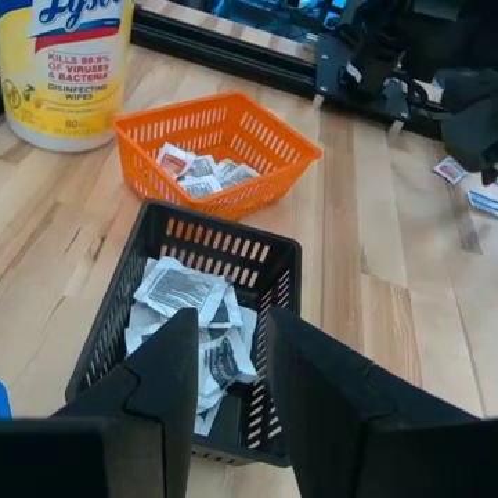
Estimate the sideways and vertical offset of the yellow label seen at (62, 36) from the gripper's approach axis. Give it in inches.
Left by 4.3 in and up by 3.7 in
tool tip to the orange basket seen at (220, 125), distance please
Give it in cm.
Approx. 37.3 cm
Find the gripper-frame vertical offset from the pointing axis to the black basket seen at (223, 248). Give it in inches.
Down by 2.1 in
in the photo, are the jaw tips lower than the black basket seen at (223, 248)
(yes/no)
Yes
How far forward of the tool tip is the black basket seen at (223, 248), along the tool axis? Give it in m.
Approx. 0.212 m
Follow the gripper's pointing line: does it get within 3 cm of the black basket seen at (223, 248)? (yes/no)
No
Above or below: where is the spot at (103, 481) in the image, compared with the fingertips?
Below
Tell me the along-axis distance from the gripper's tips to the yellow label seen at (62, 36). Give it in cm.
Approx. 27.5 cm
